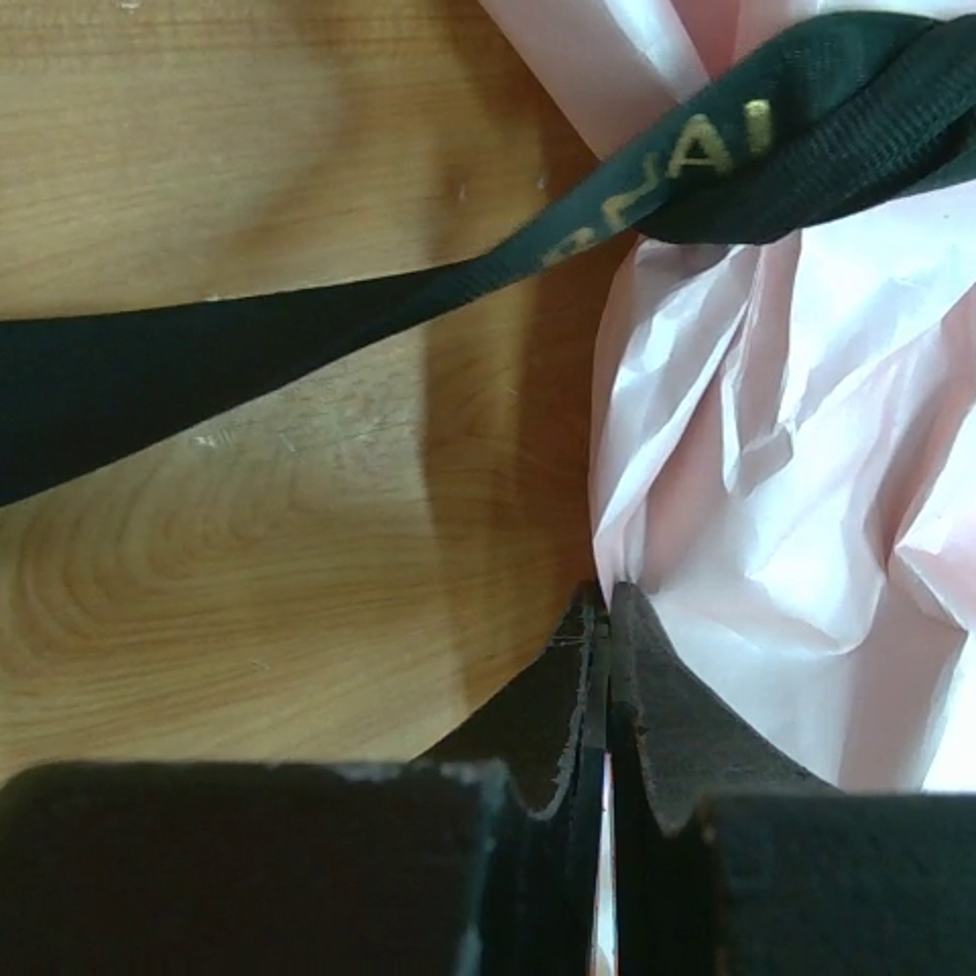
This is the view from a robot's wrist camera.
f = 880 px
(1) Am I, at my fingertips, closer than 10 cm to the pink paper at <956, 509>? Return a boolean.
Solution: true
